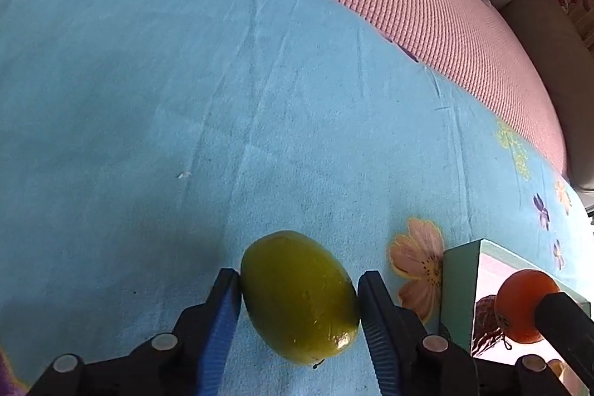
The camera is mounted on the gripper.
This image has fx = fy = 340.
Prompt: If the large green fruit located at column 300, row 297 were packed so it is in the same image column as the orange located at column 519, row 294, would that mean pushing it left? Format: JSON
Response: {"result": "no"}

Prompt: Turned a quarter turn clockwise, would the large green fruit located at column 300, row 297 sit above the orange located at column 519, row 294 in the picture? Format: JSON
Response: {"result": "yes"}

